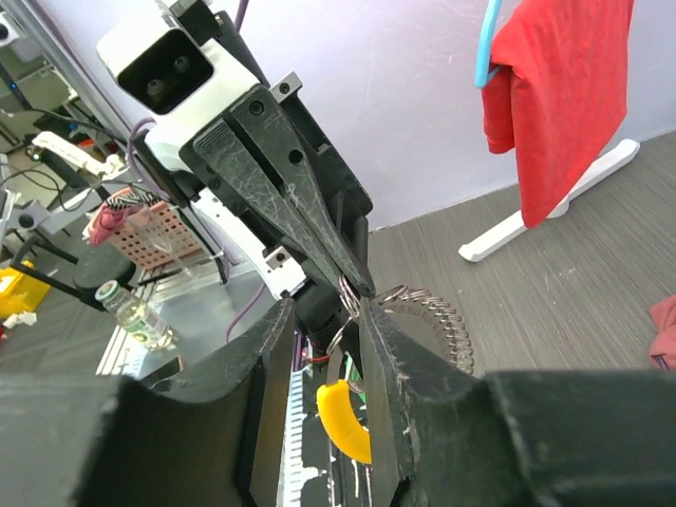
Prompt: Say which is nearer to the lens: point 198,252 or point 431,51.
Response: Point 431,51.

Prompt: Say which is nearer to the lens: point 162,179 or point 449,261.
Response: Point 162,179.

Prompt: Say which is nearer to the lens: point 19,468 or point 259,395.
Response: Point 19,468.

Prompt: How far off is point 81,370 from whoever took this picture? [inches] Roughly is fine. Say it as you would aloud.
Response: Eighty-four inches.

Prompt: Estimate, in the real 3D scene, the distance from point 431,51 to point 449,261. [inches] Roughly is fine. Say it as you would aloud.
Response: Fourteen inches.

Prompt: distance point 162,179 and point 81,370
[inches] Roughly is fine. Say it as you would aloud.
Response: Seventy-nine inches.

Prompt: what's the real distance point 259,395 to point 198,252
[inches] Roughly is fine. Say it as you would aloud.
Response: Thirty-nine inches.

